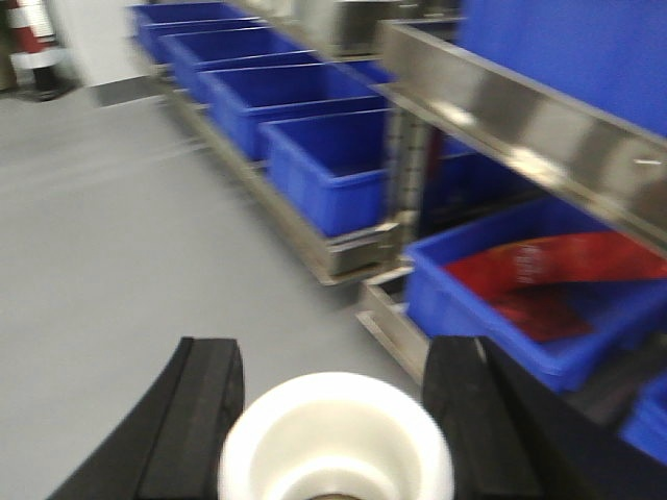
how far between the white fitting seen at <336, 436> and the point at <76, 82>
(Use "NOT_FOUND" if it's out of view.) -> 301 cm.
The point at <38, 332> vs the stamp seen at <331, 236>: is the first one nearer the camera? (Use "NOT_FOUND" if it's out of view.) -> NOT_FOUND
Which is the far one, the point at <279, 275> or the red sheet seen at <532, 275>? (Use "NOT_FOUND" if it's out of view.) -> The point at <279, 275>.
